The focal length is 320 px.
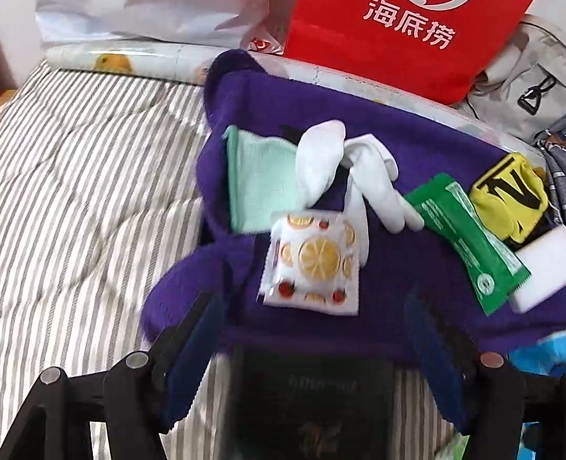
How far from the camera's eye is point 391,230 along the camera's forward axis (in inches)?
9.03

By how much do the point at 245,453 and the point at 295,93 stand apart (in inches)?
9.79

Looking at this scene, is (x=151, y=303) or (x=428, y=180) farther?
(x=428, y=180)

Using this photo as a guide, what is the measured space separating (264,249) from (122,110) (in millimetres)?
177

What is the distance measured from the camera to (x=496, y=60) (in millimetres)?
294

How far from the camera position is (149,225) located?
208 millimetres

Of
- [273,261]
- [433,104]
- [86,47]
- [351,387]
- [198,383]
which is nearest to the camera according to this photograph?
[198,383]

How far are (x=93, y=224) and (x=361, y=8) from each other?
0.973 ft

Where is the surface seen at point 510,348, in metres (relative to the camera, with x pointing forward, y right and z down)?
(0.183, 0.165, 0.092)

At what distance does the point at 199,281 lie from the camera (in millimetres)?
161

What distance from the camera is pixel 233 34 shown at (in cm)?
26.1

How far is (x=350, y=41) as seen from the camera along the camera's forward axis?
0.283m

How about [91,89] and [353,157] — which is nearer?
[353,157]

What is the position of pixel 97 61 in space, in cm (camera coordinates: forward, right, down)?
(23.3, -17.8, -15.2)

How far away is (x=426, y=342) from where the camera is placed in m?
0.088

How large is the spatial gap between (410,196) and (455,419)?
0.221 meters

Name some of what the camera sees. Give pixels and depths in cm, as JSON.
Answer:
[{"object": "orange-print packet", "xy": [314, 263], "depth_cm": 19.8}, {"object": "black box", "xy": [314, 441], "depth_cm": 11.3}, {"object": "green wipes pack", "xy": [469, 236], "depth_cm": 23.5}, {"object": "grey backpack", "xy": [535, 84], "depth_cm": 28.5}, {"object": "mint cloth", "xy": [257, 184], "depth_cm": 20.7}, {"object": "white sponge", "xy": [548, 268], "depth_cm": 20.5}]

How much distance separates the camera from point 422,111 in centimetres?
27.2
